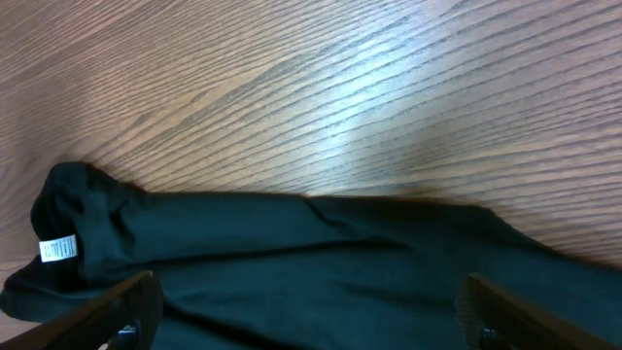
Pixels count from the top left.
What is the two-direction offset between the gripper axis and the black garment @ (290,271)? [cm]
1.9 centimetres to the left and 14.8 centimetres down
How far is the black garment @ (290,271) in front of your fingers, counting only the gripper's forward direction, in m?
0.173 metres
